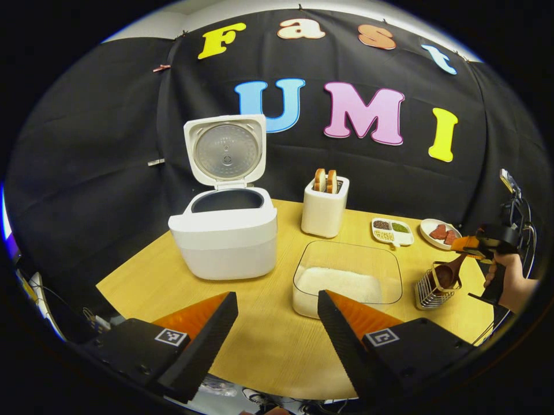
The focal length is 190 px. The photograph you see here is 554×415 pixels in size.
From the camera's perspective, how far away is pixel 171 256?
47.5 cm

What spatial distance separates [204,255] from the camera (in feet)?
1.10

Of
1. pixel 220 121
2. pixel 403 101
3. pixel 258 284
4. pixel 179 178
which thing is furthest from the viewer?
pixel 179 178

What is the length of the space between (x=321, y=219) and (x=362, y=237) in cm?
17.0

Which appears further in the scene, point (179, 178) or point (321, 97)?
point (179, 178)

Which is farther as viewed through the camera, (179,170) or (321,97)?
(179,170)

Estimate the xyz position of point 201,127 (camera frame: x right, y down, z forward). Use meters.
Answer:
(-0.214, -0.263, 0.450)

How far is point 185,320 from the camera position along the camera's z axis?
8.8cm

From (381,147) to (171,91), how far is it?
1.13 m

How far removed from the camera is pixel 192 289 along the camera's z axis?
1.222 feet

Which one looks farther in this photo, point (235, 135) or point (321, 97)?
point (321, 97)

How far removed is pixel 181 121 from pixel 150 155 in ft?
0.90

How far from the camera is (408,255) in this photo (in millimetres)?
456

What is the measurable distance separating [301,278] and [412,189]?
2.259 feet

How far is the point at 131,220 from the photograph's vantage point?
0.77 meters

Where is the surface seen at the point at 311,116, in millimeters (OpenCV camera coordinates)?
(150, -442, 693)

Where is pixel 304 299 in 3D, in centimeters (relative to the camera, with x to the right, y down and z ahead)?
(4.9, 18.6, 28.8)

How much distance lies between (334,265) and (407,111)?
0.76 meters

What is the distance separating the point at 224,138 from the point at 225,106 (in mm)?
452

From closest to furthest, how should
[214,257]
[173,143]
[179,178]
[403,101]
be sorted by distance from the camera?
[214,257] < [403,101] < [173,143] < [179,178]

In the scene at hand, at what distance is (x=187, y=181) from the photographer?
955 mm

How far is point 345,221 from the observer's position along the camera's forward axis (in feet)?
2.19

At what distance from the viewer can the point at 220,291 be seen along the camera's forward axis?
37.8 cm
